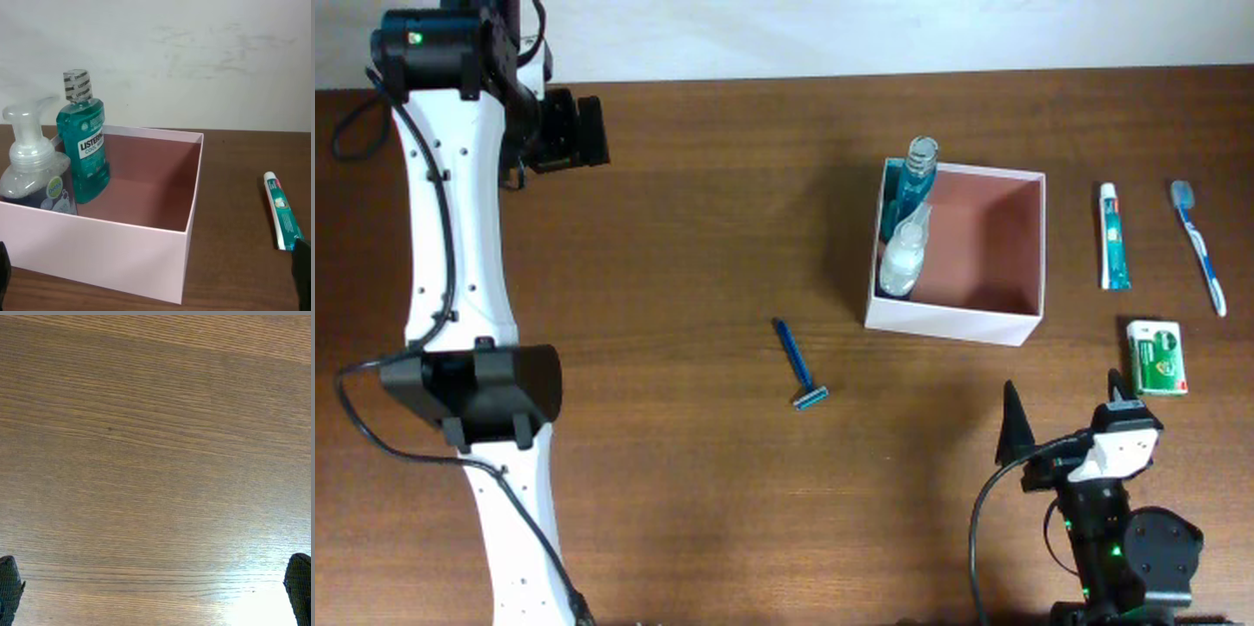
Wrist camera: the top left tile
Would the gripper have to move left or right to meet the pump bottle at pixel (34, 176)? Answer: left
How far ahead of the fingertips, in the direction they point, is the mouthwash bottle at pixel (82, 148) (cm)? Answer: 25.3
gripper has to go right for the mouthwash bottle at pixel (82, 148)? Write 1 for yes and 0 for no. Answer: 0
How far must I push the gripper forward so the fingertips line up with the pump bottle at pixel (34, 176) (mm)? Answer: 159
